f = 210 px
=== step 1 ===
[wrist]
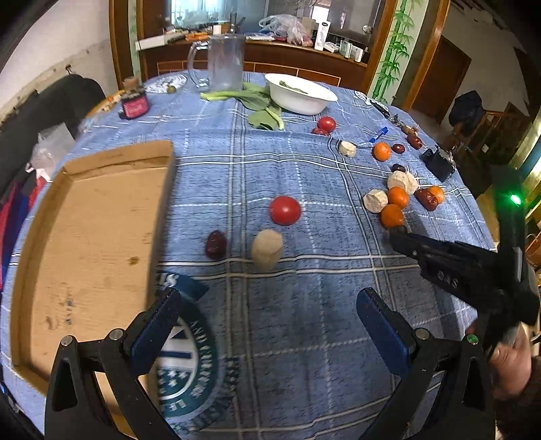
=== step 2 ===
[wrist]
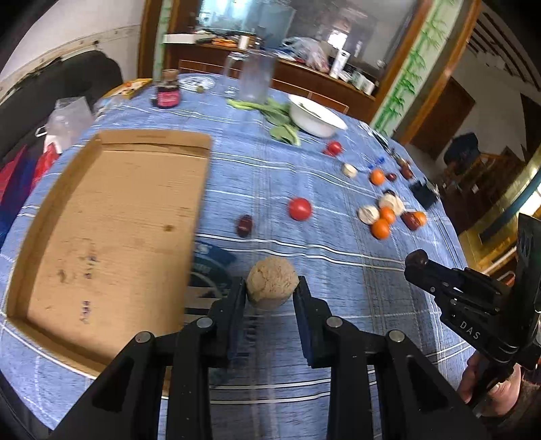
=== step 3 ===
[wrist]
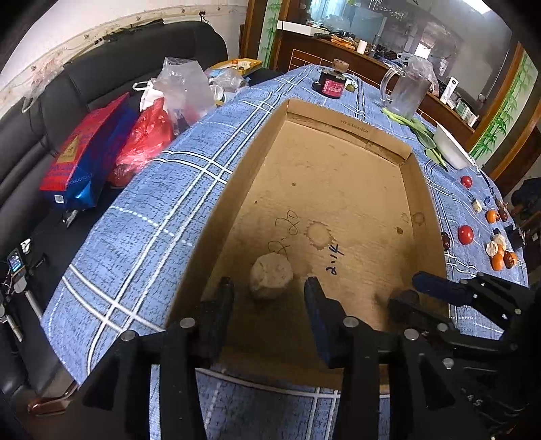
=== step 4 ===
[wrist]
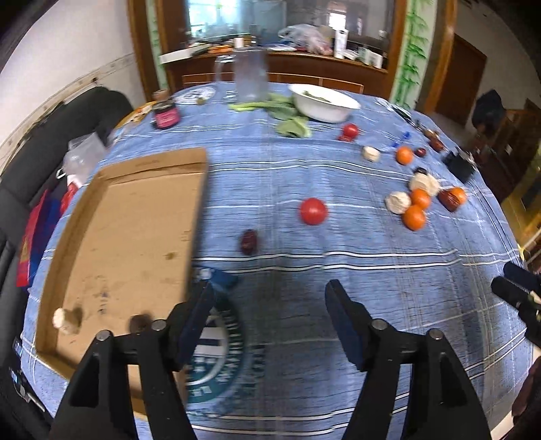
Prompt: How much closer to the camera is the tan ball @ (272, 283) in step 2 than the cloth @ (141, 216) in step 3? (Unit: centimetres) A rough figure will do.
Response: 4

